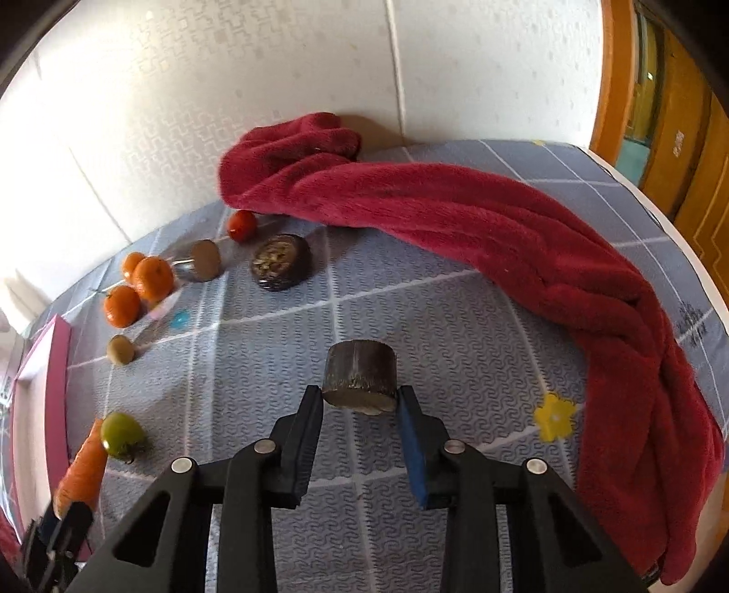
Depth comparison of the grey patterned cloth near (456, 329) and the short dark cylindrical chunk near (360, 377): the farther is the grey patterned cloth.
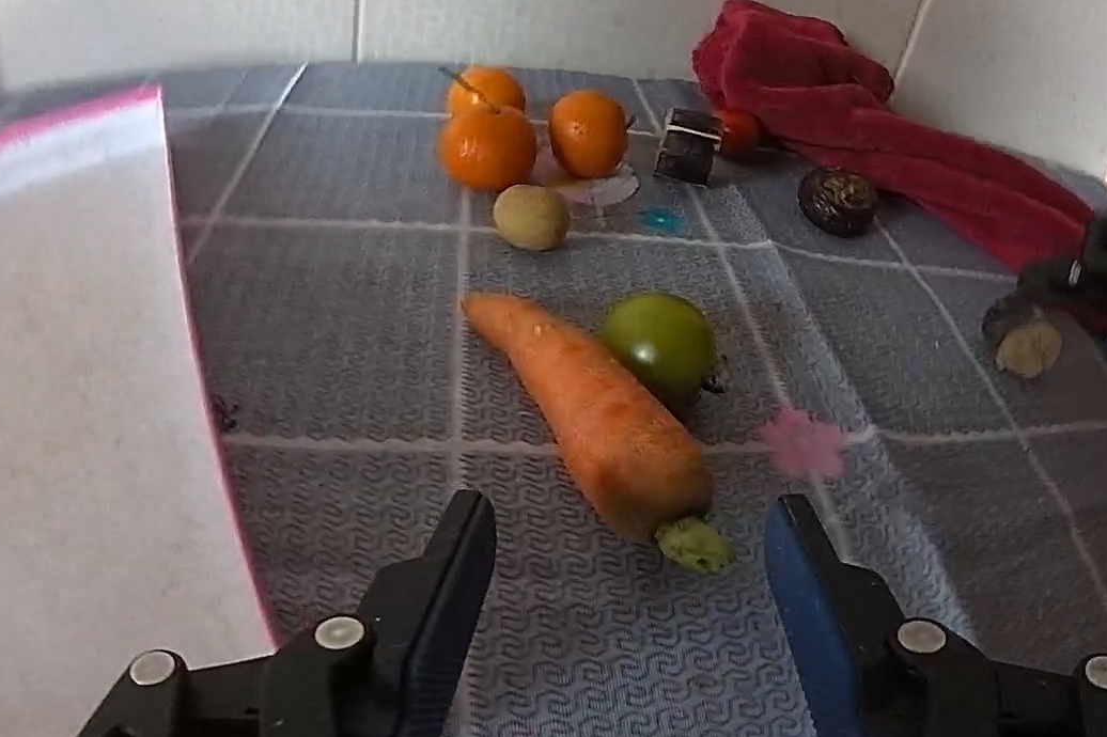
Depth comparison of the carrot near (596, 407) and the oranges near (489, 145): the farther is the oranges.
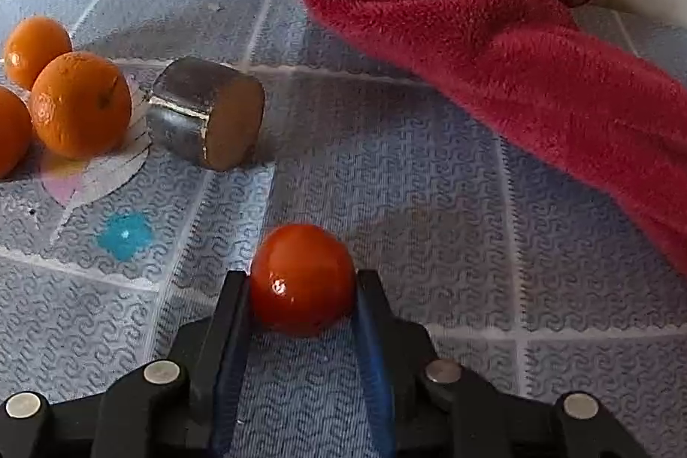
Depth comparison of the small red tomato near (302, 276) and the short dark cylinder near (204, 121): the farther is the short dark cylinder.
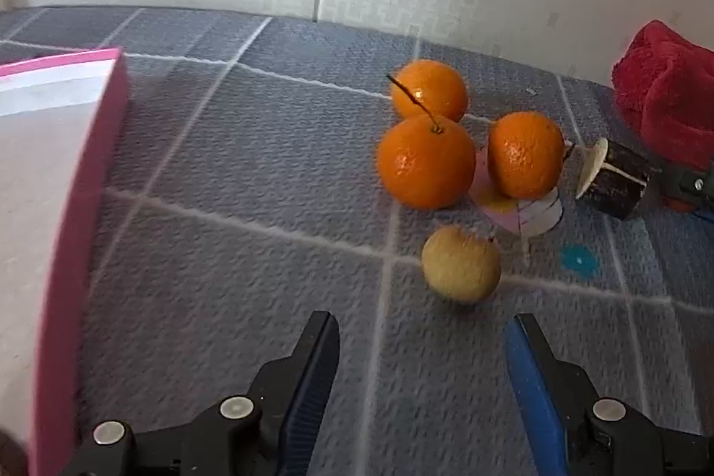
Depth comparison of the towel near (684, 100) and the pink-rimmed tray near (70, 208): the farther is the towel.
